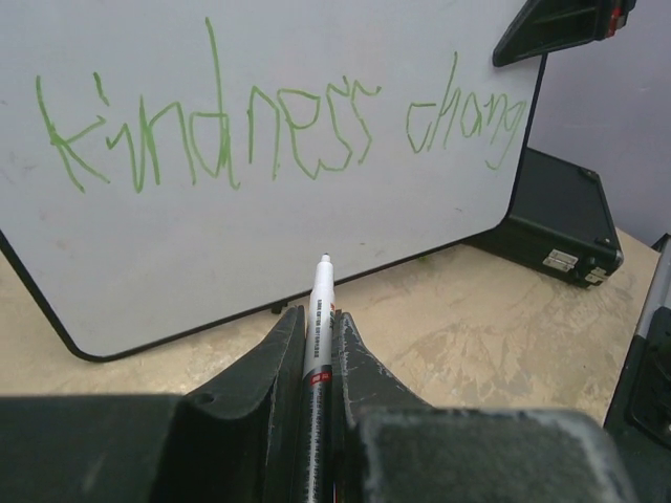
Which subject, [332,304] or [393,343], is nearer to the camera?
[332,304]

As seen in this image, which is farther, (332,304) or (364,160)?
(364,160)

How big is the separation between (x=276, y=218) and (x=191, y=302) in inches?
3.70

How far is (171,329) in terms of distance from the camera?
0.324m

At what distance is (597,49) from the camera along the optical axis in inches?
22.89

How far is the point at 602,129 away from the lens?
62.2cm

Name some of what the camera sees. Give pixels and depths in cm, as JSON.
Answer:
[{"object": "white marker", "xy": [317, 304], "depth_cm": 14.2}]

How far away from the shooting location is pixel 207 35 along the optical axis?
0.771 feet

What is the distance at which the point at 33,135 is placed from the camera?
0.221 meters

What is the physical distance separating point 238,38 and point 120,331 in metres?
0.224

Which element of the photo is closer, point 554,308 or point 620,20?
point 620,20

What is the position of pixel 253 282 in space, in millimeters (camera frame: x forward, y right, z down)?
(335, -73, 22)

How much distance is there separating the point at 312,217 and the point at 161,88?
5.52 inches

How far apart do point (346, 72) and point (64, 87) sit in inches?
6.68

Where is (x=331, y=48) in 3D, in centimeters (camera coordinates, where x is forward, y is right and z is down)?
(26.9, -0.7, -13.7)

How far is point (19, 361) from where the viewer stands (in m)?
0.300

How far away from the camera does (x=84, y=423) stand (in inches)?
1.29

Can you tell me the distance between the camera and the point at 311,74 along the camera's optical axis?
272 millimetres
